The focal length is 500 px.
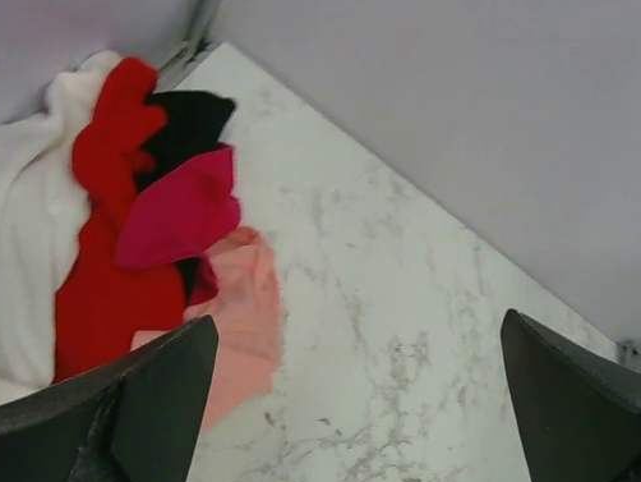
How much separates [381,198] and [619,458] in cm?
65.7

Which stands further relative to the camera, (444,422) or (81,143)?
(444,422)

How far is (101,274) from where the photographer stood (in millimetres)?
405

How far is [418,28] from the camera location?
1.972 feet

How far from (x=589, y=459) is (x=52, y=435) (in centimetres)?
9.1

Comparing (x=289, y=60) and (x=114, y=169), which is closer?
(x=114, y=169)

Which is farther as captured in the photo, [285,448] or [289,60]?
[289,60]

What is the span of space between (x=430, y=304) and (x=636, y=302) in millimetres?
373

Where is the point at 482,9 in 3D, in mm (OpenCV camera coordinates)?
(181, -258, 556)

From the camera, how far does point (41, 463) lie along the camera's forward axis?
7.1cm

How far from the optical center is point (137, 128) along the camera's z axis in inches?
19.20

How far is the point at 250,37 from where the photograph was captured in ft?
2.306

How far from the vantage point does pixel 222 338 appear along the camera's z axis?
43.4 cm

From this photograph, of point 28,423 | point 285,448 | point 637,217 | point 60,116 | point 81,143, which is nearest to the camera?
point 28,423

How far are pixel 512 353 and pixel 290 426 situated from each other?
1.373 ft

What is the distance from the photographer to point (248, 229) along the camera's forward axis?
22.24 inches

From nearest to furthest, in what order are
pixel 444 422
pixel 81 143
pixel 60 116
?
pixel 81 143 < pixel 60 116 < pixel 444 422

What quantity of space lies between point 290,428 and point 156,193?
266 mm

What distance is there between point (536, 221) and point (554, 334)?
26.48 inches

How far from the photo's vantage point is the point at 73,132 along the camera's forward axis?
18.11 inches

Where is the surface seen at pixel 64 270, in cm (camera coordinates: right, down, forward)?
(-19.5, 2.3, 39.7)

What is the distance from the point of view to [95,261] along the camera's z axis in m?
0.406

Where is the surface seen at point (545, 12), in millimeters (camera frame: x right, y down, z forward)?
(244, -247, 530)
